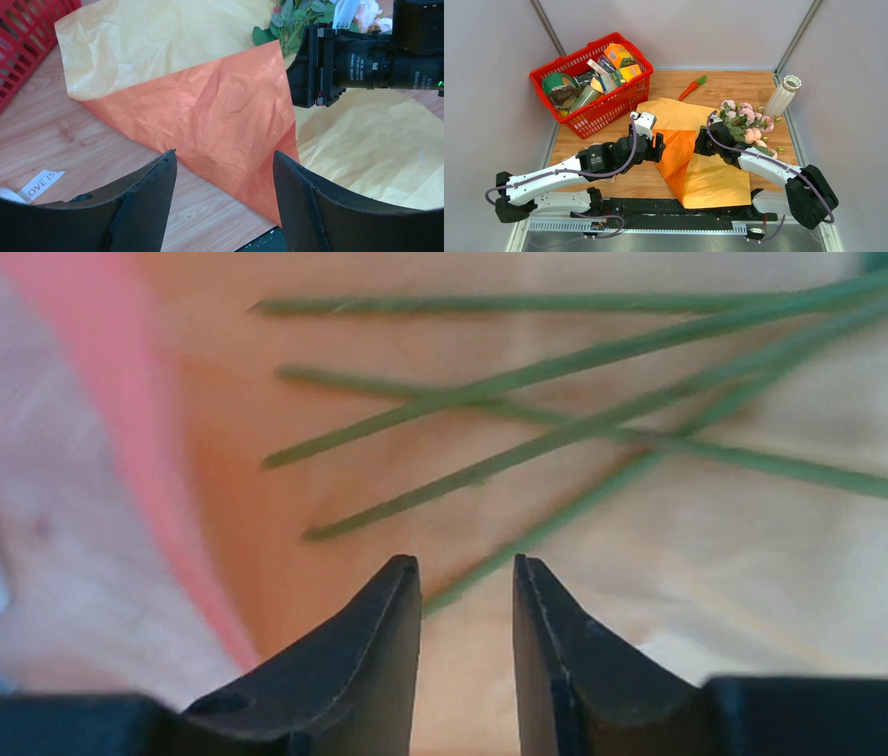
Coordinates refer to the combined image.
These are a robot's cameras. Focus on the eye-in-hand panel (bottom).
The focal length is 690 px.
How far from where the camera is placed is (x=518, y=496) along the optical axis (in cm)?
20.1

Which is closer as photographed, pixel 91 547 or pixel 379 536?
pixel 379 536

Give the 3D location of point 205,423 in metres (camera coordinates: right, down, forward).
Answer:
(-0.095, -0.032, 0.274)

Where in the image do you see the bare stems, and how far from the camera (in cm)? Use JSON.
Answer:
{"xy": [630, 412], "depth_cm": 17.7}

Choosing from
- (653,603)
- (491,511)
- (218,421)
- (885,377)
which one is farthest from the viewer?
(218,421)

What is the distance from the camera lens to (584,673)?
0.08 meters

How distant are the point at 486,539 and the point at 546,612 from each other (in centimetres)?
10.5

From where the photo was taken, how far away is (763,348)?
0.511 ft

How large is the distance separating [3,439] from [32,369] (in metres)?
0.06

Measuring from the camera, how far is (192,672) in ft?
1.04

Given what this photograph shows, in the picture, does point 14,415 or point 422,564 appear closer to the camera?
point 422,564

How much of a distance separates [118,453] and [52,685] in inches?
6.72

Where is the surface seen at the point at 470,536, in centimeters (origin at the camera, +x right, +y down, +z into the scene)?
(0.8, 1.0, 21.4)

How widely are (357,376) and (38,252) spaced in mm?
193

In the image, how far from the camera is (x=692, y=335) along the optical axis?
16.4cm

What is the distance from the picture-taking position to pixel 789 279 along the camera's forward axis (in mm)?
151

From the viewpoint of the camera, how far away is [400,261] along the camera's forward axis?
0.21 metres

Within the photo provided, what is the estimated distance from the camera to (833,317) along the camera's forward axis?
0.477 feet
